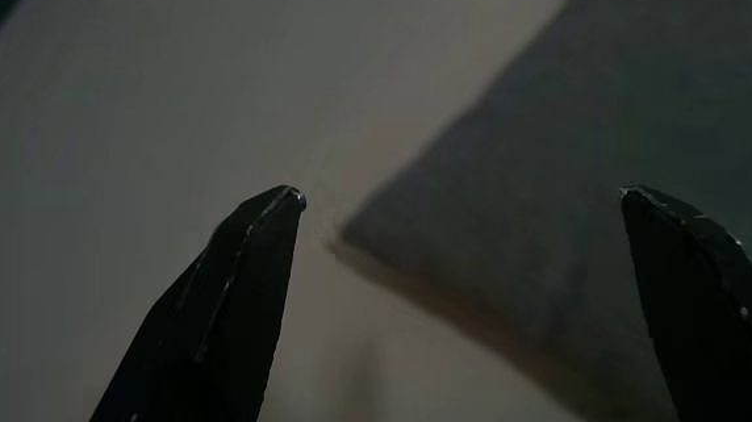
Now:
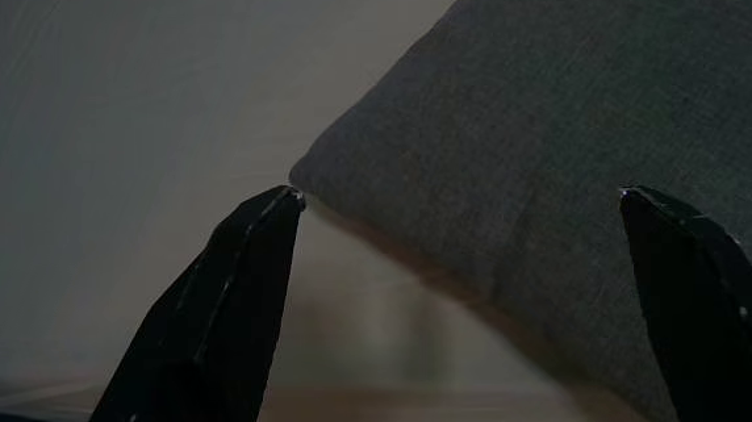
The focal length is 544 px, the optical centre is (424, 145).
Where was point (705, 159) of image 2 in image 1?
[730, 216]
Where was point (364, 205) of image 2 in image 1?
[417, 258]
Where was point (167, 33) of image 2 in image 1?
[192, 97]
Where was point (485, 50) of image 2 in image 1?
[530, 123]
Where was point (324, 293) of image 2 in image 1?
[363, 345]
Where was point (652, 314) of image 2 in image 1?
on the gripper
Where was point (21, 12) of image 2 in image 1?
[39, 72]
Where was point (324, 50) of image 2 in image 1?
[349, 118]
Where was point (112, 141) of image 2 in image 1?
[139, 198]
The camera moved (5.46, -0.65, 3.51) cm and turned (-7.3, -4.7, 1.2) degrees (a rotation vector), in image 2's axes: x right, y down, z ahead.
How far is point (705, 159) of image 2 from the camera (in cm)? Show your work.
Match in image 1: (730, 216)
Lens distortion: small
Corrected for the turn = (730, 216) rotated by (7.3, 4.7, -1.2) degrees = (790, 141)
Shift in x = 790 - 705 = 85 px
Pixels from centre = 790 - 424 = 366 px
Depth = (focal length * move right - pixels from centre * move ahead) / shift = (544 * 5.46 - 366 * 3.51) / 85 = (2970.24 - 1284.66) / 85 = 1685.58 / 85 = 19.8 cm
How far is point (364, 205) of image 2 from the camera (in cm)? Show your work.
Match in image 1: (417, 258)
Lens distortion: small
Corrected for the turn = (417, 258) rotated by (7.3, 4.7, -1.2) degrees = (463, 187)
Shift in x = 463 - 364 = 99 px
Pixels from centre = 463 - 424 = 39 px
Depth = (focal length * move right - pixels from centre * move ahead) / shift = (544 * 5.46 - 39 * 3.51) / 99 = (2970.24 - 136.89) / 99 = 2833.35 / 99 = 28.6 cm
